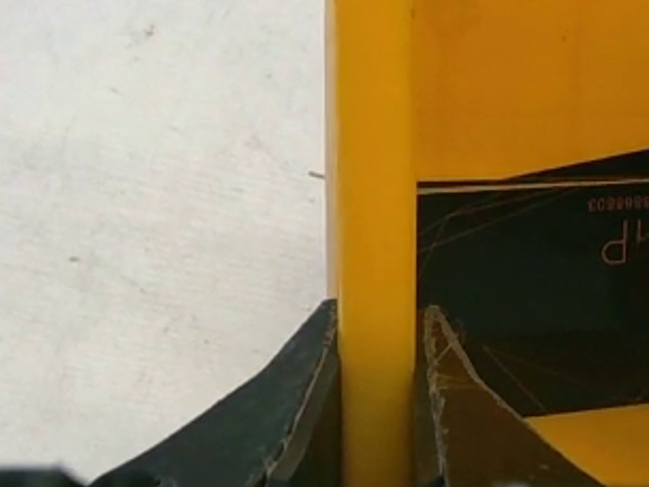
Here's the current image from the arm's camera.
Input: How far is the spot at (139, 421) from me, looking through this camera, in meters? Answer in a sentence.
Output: The z-distance from the camera to the spot at (139, 421) is 0.339 meters.
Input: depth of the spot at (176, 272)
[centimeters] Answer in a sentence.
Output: The camera sees the spot at (176, 272) at a depth of 37.9 centimeters.
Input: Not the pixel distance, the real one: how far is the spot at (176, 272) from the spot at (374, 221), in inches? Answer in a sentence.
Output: The distance from the spot at (176, 272) to the spot at (374, 221) is 11.0 inches.
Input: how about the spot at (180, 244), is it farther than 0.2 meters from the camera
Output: Yes.
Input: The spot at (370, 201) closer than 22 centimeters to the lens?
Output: Yes.
